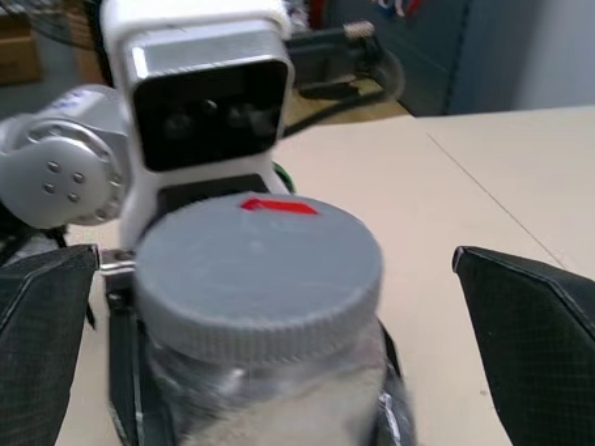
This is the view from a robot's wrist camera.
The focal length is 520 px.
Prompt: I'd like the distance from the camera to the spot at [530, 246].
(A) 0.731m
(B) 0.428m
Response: B

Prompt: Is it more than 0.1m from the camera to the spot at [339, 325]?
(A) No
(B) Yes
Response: A

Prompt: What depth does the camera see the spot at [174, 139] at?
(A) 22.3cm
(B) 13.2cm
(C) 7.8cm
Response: B

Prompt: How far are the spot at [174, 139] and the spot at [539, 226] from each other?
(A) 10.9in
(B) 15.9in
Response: B

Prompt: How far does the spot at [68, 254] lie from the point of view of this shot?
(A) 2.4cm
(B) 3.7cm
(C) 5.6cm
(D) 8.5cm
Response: D

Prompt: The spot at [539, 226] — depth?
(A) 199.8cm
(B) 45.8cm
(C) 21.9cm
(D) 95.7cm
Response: B

